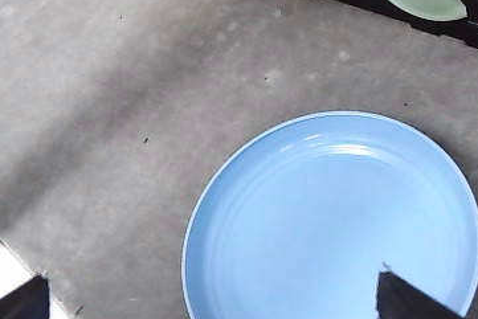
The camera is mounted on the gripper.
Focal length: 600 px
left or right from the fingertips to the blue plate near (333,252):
right
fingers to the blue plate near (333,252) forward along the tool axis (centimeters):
24.4
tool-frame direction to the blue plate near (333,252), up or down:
down
